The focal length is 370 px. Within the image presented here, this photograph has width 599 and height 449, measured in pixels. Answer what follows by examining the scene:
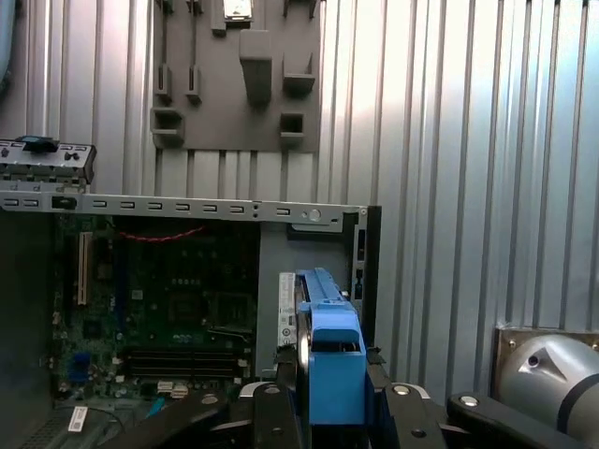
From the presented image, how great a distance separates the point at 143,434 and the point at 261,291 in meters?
0.234

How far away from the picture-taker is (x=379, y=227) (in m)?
0.313

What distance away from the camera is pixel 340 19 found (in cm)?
47.7

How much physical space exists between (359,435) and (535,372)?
0.446 m

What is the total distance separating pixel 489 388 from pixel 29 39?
2.458 ft

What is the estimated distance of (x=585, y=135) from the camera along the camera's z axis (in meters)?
0.505

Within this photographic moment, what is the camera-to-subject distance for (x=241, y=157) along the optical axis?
472 mm

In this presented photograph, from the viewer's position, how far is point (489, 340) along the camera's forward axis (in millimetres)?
502

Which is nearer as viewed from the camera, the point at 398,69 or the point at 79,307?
the point at 79,307

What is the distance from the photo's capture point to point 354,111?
48.0cm

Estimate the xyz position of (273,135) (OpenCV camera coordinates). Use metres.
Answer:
(-0.032, -0.119, 0.470)

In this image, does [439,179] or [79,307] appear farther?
[439,179]

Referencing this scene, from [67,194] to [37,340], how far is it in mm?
231

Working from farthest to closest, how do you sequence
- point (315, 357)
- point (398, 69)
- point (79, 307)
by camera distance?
point (398, 69) > point (79, 307) > point (315, 357)

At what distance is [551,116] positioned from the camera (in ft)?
1.642

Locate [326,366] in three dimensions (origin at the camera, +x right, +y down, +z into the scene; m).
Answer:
(0.010, 0.050, 0.133)

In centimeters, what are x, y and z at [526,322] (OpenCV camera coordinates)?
(31.4, 12.9, 50.7)

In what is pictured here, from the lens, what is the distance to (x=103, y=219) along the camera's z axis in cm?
44.6

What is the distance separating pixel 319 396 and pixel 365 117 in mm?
413

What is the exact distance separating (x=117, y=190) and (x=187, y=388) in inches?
10.31

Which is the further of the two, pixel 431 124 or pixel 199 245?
pixel 431 124

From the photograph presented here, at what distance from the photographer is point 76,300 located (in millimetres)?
443

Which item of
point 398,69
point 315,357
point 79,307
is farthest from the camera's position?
point 398,69
